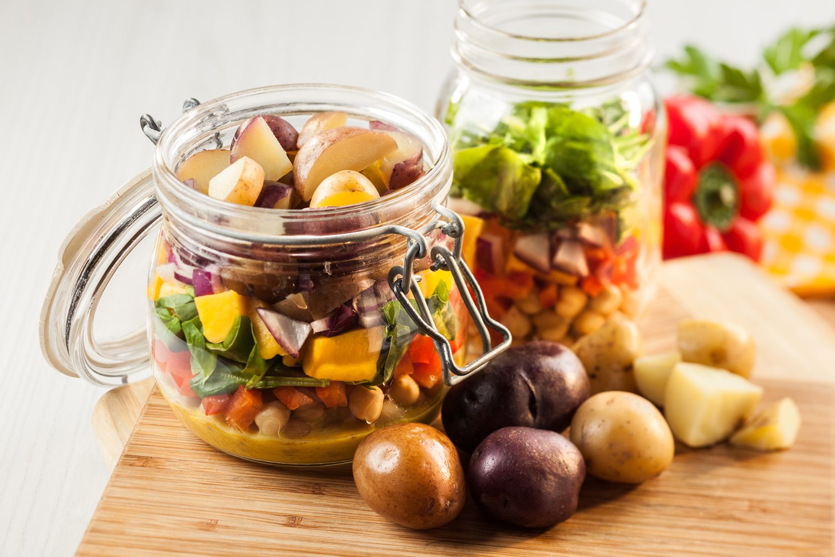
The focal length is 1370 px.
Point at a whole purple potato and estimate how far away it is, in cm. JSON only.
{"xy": [516, 394], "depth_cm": 50.8}
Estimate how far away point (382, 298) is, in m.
0.466
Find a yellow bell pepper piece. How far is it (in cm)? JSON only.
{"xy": [344, 355], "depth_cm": 45.9}
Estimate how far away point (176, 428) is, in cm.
51.9
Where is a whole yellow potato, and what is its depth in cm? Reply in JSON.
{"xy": [411, 475], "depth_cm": 46.4}
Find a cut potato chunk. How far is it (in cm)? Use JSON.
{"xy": [337, 155], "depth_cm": 47.2}
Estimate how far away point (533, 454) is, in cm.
47.8
